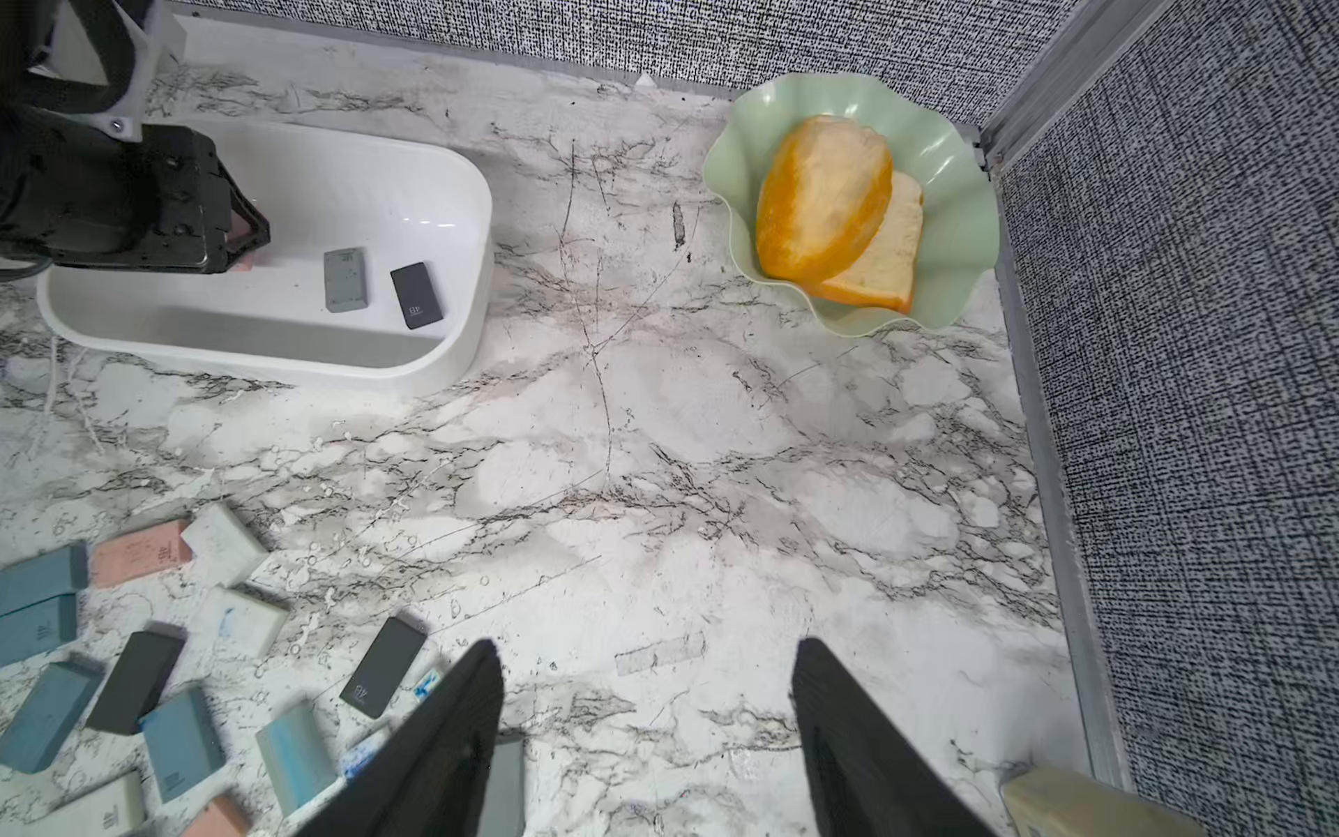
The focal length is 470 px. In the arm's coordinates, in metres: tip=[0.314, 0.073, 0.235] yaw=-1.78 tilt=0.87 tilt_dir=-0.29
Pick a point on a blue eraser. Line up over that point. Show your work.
Blue eraser: at (178, 727)
Spot straight below the gripper: (617, 635)
Offset right in the picture ≈ -0.238 m
Offset up in the picture ≈ -0.045 m
Picture right, in the arm's axes = (cos(yaw), sin(yaw)) = (cos(-1.78), sin(-1.78)) = (-0.208, -0.978)
Picture up, in the arm's axes = (-sin(yaw), cos(yaw)) = (0.978, -0.208)
Move = offset right * picture right + offset up * picture up = -0.238 * (-0.208, -0.978) + (-0.045) * (0.978, -0.208) = (0.005, 0.242) m
New position = tip + move = (0.314, 0.073) + (0.005, 0.242) = (0.319, 0.315) m
Distance to move = sqrt(0.005^2 + 0.242^2) = 0.242 m
Lined up to begin with (within 0.02 m)? 0.242 >= 0.02, so no
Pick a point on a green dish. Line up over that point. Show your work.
Green dish: at (959, 236)
Spot straight below the gripper: (617, 635)
Offset right in the picture ≈ 0.255 m
Offset up in the picture ≈ 0.271 m
Picture right, in the arm's axes = (cos(yaw), sin(yaw)) = (cos(-1.78), sin(-1.78)) = (-0.208, -0.978)
Picture up, in the arm's axes = (-sin(yaw), cos(yaw)) = (0.978, -0.208)
Move = offset right * picture right + offset up * picture up = 0.255 * (-0.208, -0.978) + 0.271 * (0.978, -0.208) = (0.212, -0.306) m
New position = tip + move = (0.314, 0.073) + (0.212, -0.306) = (0.526, -0.233) m
Distance to move = sqrt(0.212^2 + (-0.306)^2) = 0.372 m
Lined up to begin with (within 0.02 m)? 0.372 >= 0.02, so no
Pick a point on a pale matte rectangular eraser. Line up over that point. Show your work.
Pale matte rectangular eraser: at (220, 542)
Spot straight below the gripper: (617, 635)
Offset right in the picture ≈ -0.245 m
Offset up in the picture ≈ 0.046 m
Picture right, in the arm's axes = (cos(yaw), sin(yaw)) = (cos(-1.78), sin(-1.78)) = (-0.208, -0.978)
Picture up, in the arm's axes = (-sin(yaw), cos(yaw)) = (0.978, -0.208)
Move = offset right * picture right + offset up * picture up = -0.245 * (-0.208, -0.978) + 0.046 * (0.978, -0.208) = (0.096, 0.230) m
New position = tip + move = (0.314, 0.073) + (0.096, 0.230) = (0.410, 0.303) m
Distance to move = sqrt(0.096^2 + 0.230^2) = 0.249 m
Lined up to begin with (within 0.02 m)? 0.249 >= 0.02, so no
